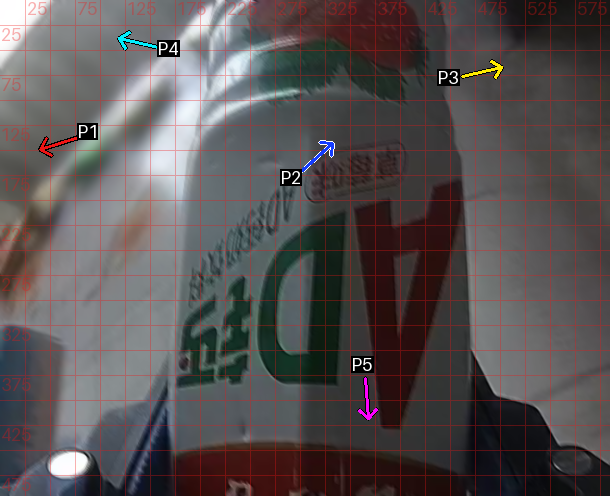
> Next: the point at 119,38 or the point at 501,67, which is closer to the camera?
The point at 501,67
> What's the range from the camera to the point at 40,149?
224 cm
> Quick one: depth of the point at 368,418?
8 cm
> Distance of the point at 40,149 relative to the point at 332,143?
252 cm
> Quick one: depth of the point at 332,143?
9 cm
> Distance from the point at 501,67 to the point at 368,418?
98 cm
